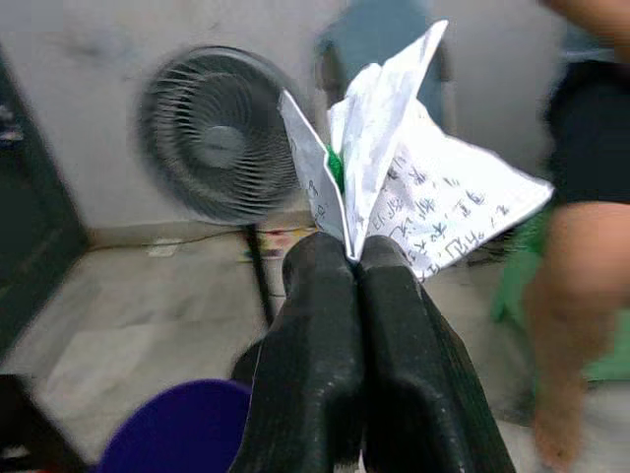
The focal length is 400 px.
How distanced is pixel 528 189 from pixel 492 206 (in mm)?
11

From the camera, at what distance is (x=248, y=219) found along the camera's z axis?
1.953 ft

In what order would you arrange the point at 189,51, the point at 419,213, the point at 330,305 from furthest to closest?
1. the point at 189,51
2. the point at 419,213
3. the point at 330,305

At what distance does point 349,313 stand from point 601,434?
105.0 centimetres

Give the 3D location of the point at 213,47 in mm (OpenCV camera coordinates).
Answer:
(-131, -243, 515)

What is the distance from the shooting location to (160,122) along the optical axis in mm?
546

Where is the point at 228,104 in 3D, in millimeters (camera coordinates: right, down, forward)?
(-116, -178, 542)

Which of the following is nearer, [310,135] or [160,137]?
[310,135]

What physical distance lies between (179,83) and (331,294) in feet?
1.758

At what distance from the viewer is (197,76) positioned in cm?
52.5

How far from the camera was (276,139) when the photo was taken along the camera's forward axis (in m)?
0.561

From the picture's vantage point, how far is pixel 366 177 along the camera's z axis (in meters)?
0.093

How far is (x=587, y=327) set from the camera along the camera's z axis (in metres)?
0.542

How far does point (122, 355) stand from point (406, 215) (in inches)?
44.69

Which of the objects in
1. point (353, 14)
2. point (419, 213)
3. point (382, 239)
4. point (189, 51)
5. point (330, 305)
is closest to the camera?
point (330, 305)

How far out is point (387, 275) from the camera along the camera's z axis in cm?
7.2

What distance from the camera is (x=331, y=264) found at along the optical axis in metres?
0.074

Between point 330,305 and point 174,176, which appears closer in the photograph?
point 330,305

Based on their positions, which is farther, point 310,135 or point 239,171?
point 239,171

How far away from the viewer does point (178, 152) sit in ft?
1.864

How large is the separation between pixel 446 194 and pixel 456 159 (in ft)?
0.038

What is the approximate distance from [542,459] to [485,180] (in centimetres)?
91.4

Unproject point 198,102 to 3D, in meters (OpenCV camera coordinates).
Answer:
(-0.157, -0.180, 0.540)
